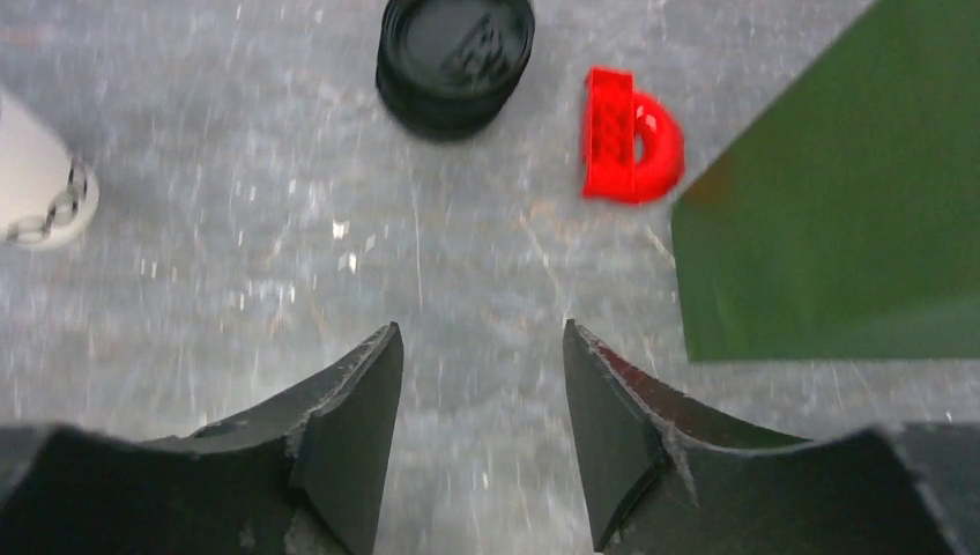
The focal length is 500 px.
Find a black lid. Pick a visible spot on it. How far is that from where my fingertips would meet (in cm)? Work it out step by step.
Where the fingertips would meet: at (482, 335), depth ≈ 15.0 cm
Black lid: at (454, 49), depth ≈ 30.9 cm
Ahead = object depth − fingertip depth = 30.9 − 15.0 = 15.9 cm
Right of the fingertips ≈ -1.9 cm
Down from the fingertips ≈ -15.9 cm
Distance = √(ahead² + right² + down²) = √(15.9² + (-1.9)² + (-15.9)²) = 22.6 cm
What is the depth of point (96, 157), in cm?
33.4
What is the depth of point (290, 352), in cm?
30.7
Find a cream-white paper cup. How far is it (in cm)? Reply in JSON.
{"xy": [49, 187], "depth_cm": 28.4}
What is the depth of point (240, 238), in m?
0.325
